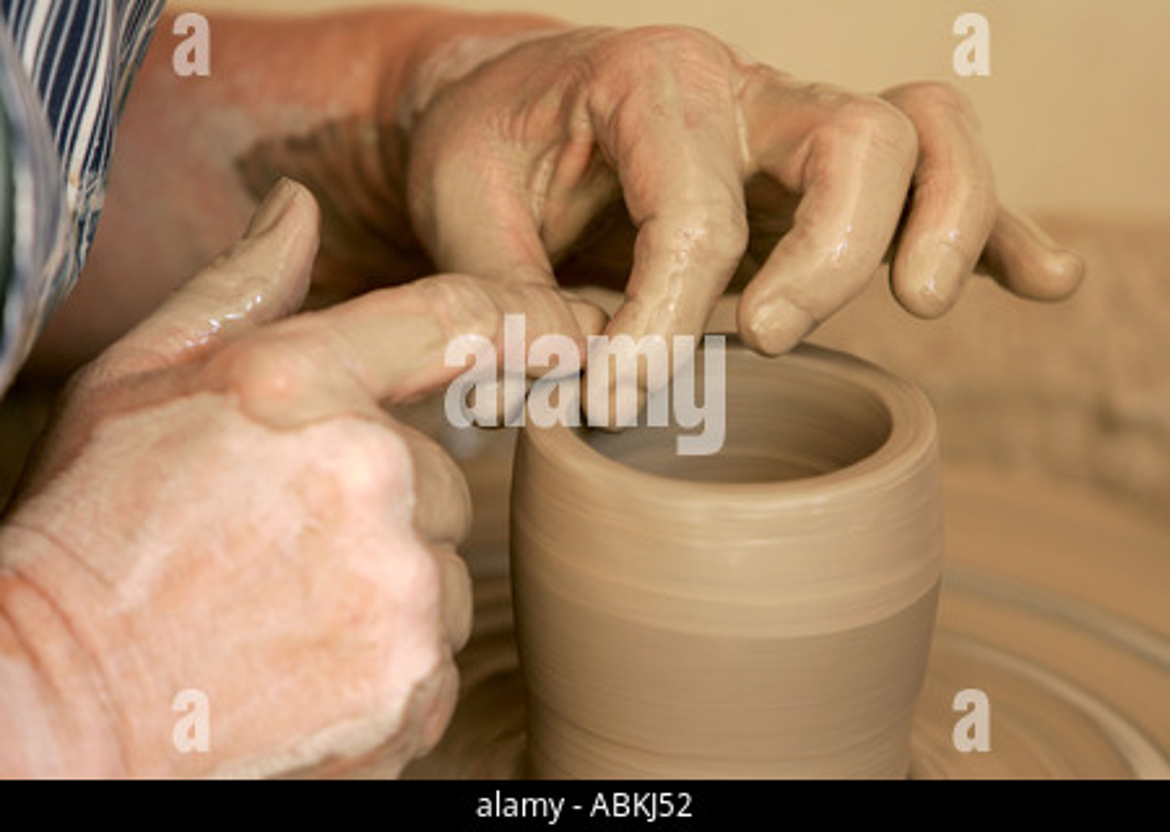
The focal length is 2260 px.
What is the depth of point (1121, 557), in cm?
63.6
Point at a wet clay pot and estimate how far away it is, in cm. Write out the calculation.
Pixel: (731, 583)
Opposite edges: (529, 718), (934, 443)
Span in the image = sqrt((934 - 529)^2 + (718 - 443)^2) = 490 px
True span: about 10.8 cm
Depth = focal length * true span / span in the image = 2260 * 10.8 / 490 = 49.8 cm
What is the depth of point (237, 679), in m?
0.464
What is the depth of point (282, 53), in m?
0.721
